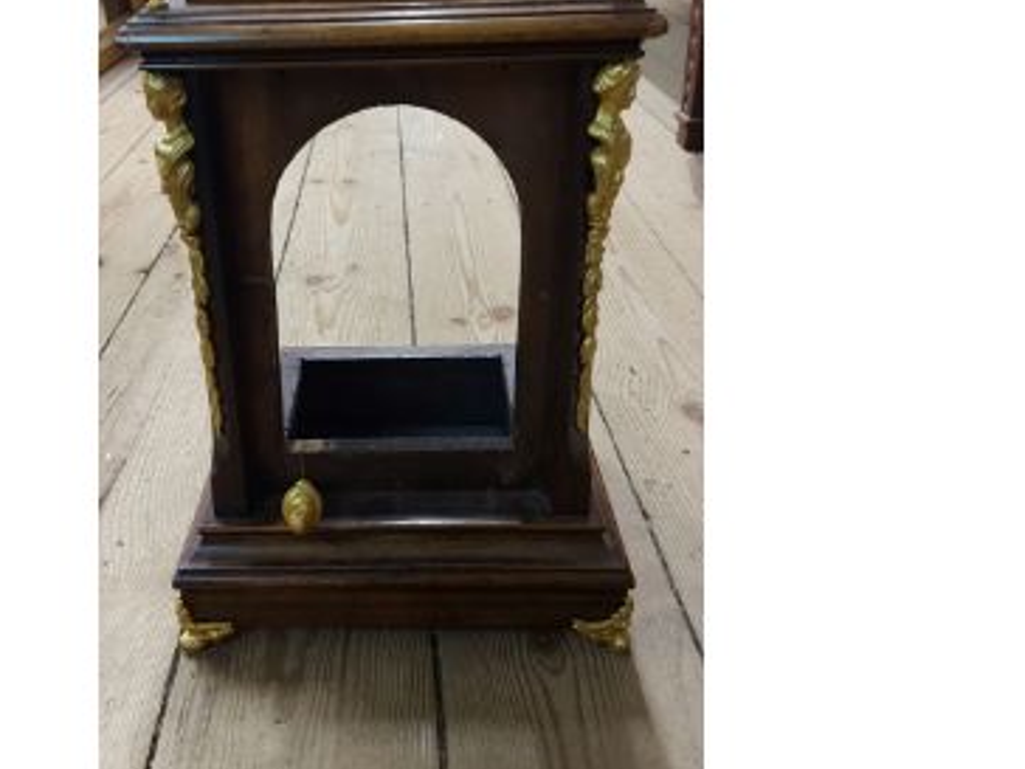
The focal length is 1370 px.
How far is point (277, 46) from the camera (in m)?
0.700
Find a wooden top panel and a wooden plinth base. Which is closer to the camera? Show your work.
Wooden top panel: at (390, 32), depth ≈ 69.3 cm
Wooden plinth base: at (406, 573), depth ≈ 81.4 cm
Depths: 69.3 < 81.4
Answer: wooden top panel
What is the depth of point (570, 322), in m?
0.781
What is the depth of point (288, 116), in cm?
74.8
